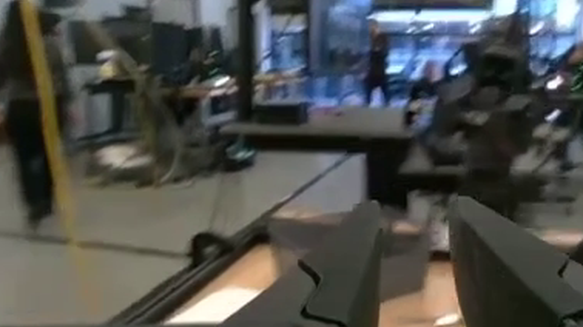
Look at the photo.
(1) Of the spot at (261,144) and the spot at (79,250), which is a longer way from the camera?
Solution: spot at (79,250)
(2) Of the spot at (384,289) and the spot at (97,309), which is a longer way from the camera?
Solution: spot at (97,309)
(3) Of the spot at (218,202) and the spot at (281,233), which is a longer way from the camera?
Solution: spot at (218,202)
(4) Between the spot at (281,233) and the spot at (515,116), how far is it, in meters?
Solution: 0.39
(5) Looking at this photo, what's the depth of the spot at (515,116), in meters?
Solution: 0.49
